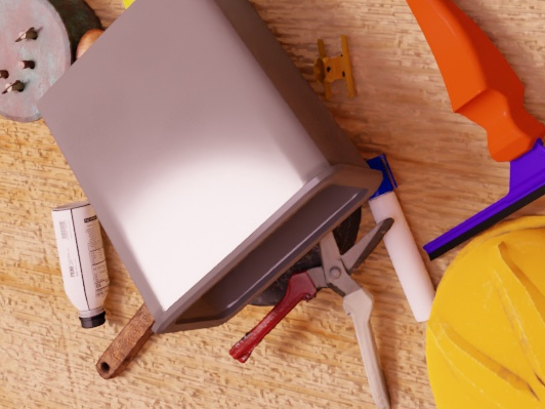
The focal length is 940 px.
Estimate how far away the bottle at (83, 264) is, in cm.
88.1
